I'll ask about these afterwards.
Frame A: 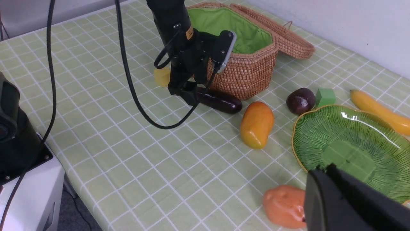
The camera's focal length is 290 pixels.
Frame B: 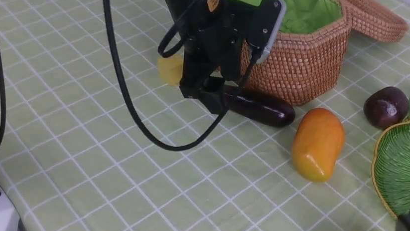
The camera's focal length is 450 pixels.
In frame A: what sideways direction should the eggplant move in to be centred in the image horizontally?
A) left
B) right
A
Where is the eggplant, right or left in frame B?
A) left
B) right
B
